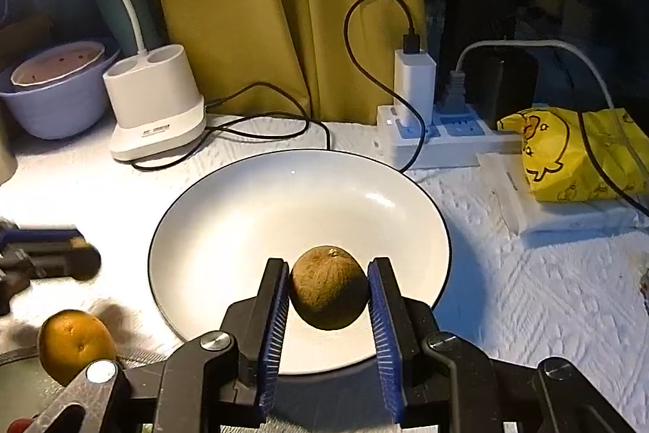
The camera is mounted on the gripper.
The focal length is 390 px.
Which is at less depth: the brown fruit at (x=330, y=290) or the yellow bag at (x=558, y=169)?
The brown fruit

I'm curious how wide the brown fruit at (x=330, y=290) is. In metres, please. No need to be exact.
About 0.02 metres

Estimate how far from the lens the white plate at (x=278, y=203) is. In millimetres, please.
About 276 millimetres

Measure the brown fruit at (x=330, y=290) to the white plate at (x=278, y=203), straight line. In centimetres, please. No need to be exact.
About 17 centimetres

